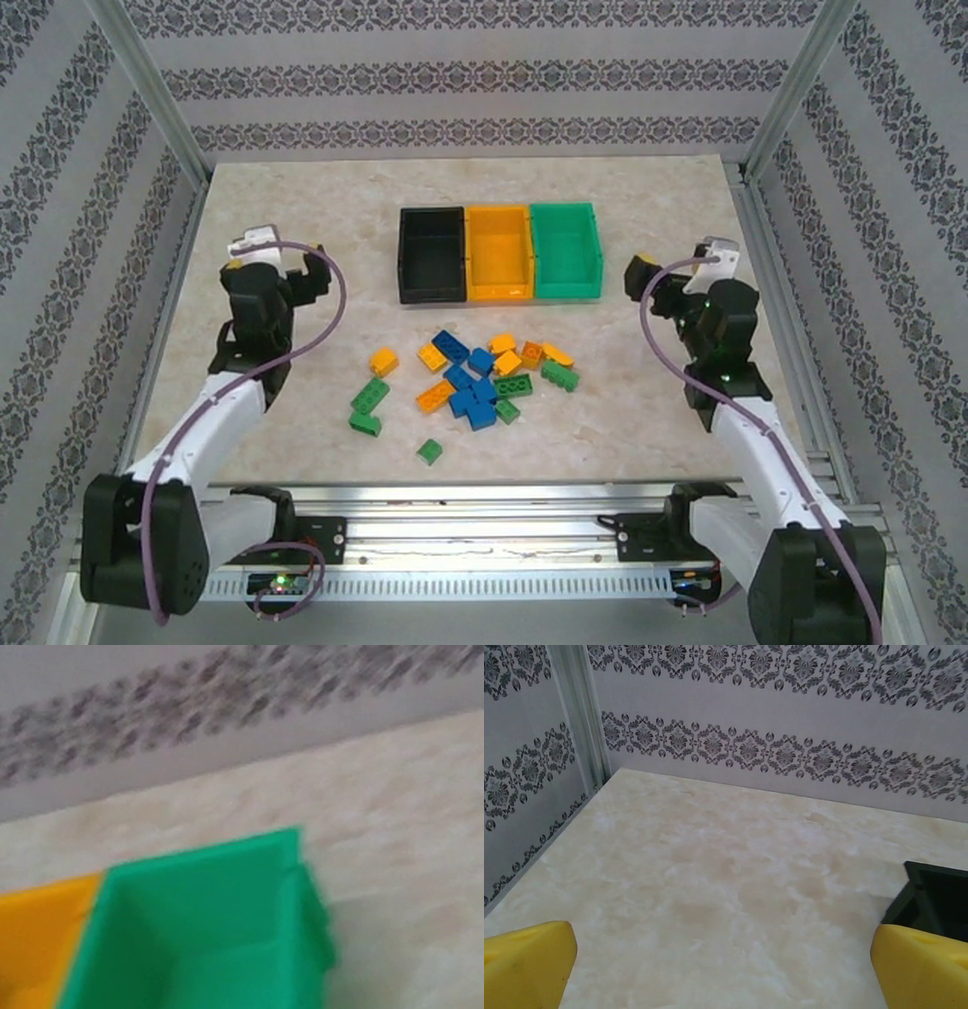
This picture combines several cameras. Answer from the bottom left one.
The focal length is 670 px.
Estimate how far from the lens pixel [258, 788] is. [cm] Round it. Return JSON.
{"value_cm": 55}
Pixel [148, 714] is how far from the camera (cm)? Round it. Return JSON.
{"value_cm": 57}
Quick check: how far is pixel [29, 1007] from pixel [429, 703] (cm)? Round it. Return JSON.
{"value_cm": 37}
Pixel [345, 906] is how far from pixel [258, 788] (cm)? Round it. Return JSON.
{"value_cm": 17}
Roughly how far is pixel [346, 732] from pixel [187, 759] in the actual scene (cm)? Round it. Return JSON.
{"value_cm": 14}
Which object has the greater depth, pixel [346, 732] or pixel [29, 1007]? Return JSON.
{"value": "pixel [346, 732]"}
